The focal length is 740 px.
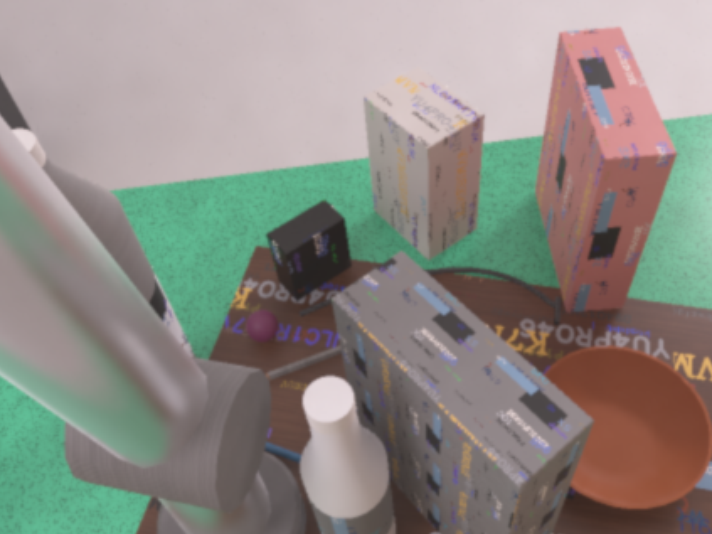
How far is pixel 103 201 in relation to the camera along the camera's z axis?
1.733ft

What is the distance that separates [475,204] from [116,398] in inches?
19.71

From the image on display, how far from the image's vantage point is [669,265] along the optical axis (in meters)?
0.758

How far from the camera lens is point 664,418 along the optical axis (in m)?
0.644

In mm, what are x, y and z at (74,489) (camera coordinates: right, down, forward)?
(-248, 196, 663)

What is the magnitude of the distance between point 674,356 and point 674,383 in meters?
0.054

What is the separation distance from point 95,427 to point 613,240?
1.511ft

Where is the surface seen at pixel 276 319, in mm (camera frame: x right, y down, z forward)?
(-78, 52, 734)

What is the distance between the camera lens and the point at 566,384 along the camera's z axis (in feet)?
2.180

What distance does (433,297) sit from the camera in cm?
48.4

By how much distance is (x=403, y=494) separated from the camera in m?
0.632

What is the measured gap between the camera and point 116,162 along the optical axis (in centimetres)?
220.4

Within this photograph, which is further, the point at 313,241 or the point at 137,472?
the point at 313,241

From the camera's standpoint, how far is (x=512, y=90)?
7.433 ft

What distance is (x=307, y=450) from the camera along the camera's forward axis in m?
0.493

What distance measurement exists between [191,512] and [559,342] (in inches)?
15.07

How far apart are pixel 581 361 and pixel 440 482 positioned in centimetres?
21.6

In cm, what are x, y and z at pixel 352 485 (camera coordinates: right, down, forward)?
(-0.2, 14.3, 48.1)

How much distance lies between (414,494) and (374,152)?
0.342 m
